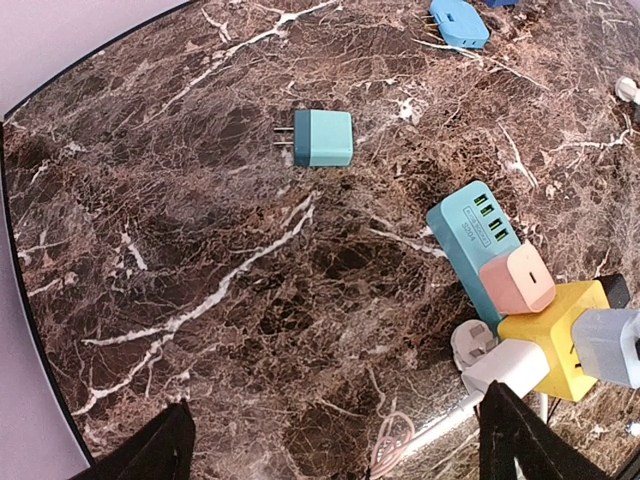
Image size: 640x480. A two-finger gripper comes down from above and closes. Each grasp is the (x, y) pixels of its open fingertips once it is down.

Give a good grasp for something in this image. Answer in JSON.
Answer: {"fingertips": [[282, 143], [362, 145]]}

